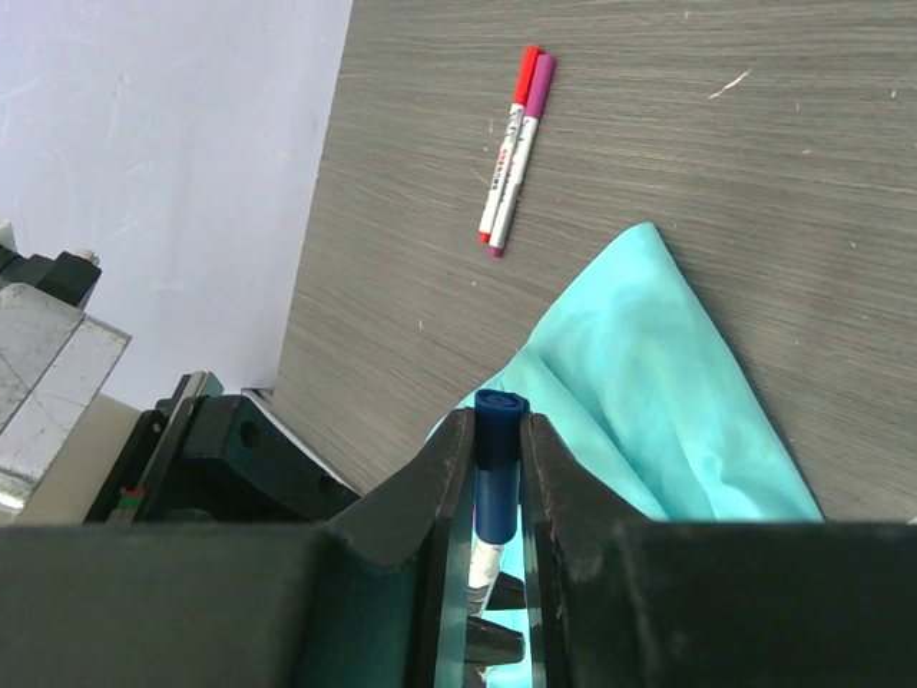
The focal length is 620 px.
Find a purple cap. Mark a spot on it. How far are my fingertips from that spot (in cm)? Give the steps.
Where the fingertips would meet: at (495, 427), depth ≈ 14.9 cm
Purple cap: at (543, 75), depth ≈ 42.1 cm
Forward = object depth − fingertip depth = 42.1 − 14.9 = 27.2 cm
Right of the fingertips ≈ 2.7 cm
Down from the fingertips ≈ -20.7 cm
Total distance = √(forward² + right² + down²) = √(27.2² + 2.7² + (-20.7)²) = 34.3 cm
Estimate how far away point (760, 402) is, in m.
0.323
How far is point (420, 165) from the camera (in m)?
0.523
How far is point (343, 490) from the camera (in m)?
0.195
